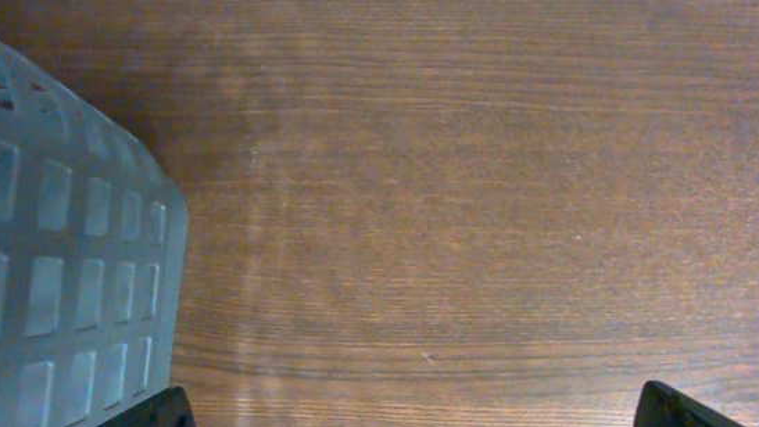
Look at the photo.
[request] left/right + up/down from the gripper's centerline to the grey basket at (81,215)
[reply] Left by 12.8 cm, up by 0.9 cm.
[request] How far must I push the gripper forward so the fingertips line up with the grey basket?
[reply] About 8.8 cm.
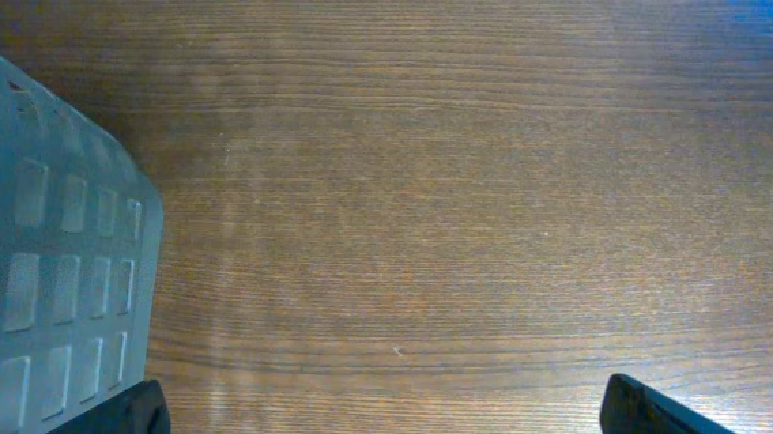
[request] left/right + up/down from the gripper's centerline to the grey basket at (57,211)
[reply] Left by 12.8 cm, up by 0.9 cm.
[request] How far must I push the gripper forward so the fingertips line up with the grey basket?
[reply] About 8.8 cm.
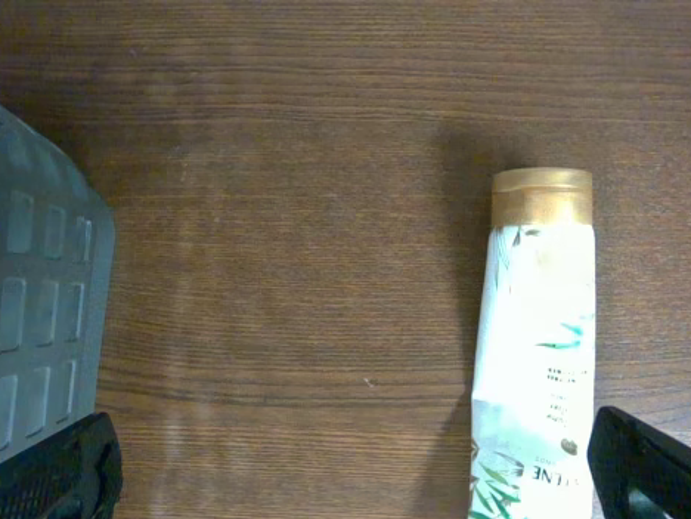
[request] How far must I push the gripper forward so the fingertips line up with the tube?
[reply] About 12.2 cm.
